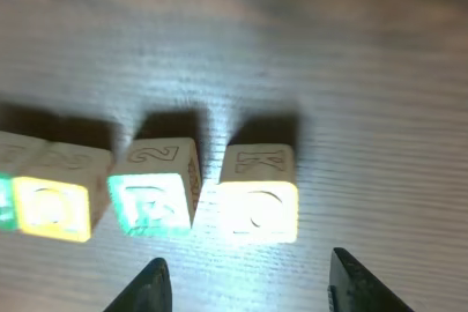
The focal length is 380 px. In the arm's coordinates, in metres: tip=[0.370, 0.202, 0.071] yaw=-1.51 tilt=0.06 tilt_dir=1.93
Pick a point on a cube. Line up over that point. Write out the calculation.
Cube: at (258, 188)
Going straight down, the gripper lands at: (249, 177)
Offset right in the image ≈ 0.003 m
Offset up in the image ≈ -0.003 m
Image right, in the arm's axes = (cos(yaw), sin(yaw)) = (cos(-1.51), sin(-1.51)) = (0.061, -0.998)
Image up, in the arm's axes = (-sin(yaw), cos(yaw)) = (0.998, 0.061)
Move = offset right × image right + offset up × image up = 0.003 × (0.061, -0.998) + (-0.003) × (0.998, 0.061) = (-0.003, -0.003) m
Target = tip + move = (0.370, 0.202) + (-0.003, -0.003) = (0.367, 0.199) m
Distance to move = √((-0.003)² + (-0.003)²) = 0.004 m
Lined up to begin with (within 0.02 m)? 0.004 < 0.02, so yes
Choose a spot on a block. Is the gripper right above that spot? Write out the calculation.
Block: at (155, 178)
Going straight down, the gripper lands at: (249, 177)
Offset right in the image ≈ -0.036 m
Offset up in the image ≈ -0.001 m
Image right, in the arm's axes = (cos(yaw), sin(yaw)) = (cos(-1.51), sin(-1.51)) = (0.061, -0.998)
Image up, in the arm's axes = (-sin(yaw), cos(yaw)) = (0.998, 0.061)
Move = offset right × image right + offset up × image up = -0.036 × (0.061, -0.998) + (-0.001) × (0.998, 0.061) = (-0.003, 0.036) m
Target = tip + move = (0.370, 0.202) + (-0.003, 0.036) = (0.367, 0.238) m
Distance to move = √((-0.003)² + 0.036²) = 0.036 m
Lined up (within 0.02 m)? 0.036 ≥ 0.02, so no
